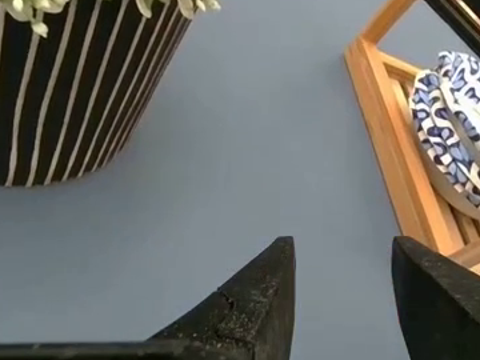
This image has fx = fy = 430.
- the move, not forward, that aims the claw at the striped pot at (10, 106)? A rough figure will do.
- 5 inches to the left and 1 inch up
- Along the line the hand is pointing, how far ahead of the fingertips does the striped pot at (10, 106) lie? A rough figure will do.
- 2 inches
